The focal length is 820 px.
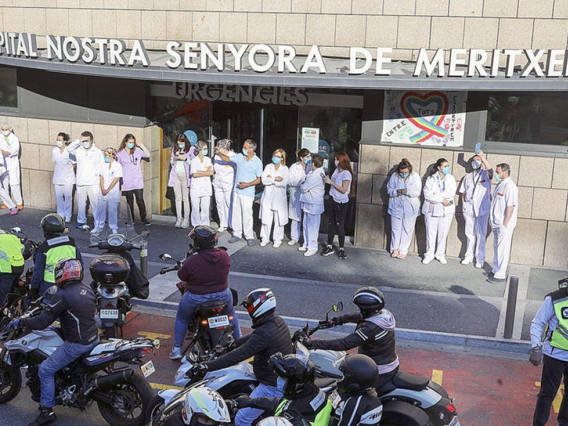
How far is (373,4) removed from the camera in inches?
546

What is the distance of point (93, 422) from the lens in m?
8.30

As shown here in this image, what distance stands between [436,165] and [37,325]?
25.7 ft

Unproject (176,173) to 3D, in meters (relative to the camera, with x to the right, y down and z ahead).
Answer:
(-2.05, -0.76, 15.56)

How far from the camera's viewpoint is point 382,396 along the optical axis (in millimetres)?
7258

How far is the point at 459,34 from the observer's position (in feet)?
44.2

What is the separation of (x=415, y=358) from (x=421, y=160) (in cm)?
476

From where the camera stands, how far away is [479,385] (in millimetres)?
9448

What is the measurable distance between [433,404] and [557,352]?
5.09ft

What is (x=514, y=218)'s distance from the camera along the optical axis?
509 inches

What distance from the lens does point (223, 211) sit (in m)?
15.2

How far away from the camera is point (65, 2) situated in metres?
16.0

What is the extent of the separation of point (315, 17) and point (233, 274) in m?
4.73

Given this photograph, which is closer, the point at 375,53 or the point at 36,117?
the point at 375,53

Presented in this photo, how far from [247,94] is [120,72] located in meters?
2.53

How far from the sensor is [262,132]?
1589cm

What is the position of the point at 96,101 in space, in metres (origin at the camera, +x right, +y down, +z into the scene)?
(-3.75, -2.23, 16.24)

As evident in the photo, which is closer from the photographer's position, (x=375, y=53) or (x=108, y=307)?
(x=108, y=307)

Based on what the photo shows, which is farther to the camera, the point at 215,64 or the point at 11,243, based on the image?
the point at 215,64

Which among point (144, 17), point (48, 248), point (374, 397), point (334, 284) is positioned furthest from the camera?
point (144, 17)

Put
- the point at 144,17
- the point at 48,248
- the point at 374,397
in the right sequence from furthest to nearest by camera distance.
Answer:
1. the point at 144,17
2. the point at 48,248
3. the point at 374,397

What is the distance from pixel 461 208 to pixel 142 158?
6197 millimetres

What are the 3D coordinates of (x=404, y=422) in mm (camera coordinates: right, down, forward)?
(1015, 1770, 6929)
